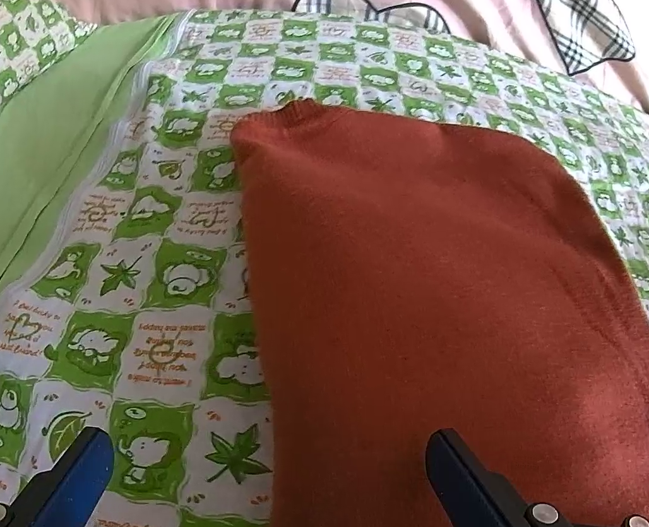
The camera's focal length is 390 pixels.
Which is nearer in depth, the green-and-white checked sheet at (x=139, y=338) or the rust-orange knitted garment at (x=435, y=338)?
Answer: The nearer one is the rust-orange knitted garment.
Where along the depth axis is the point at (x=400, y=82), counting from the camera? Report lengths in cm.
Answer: It's roughly 35.1 centimeters from the lens.
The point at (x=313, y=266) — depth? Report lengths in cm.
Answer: It's roughly 16.1 centimeters from the lens.
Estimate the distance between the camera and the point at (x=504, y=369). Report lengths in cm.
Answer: The camera is 14.2 centimeters from the point at (x=504, y=369).
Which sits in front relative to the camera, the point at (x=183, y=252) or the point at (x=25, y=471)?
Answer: Closer: the point at (x=25, y=471)
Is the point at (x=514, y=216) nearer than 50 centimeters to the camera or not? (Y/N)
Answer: Y
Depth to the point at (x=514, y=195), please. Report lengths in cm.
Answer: Approximately 22.5 centimeters.
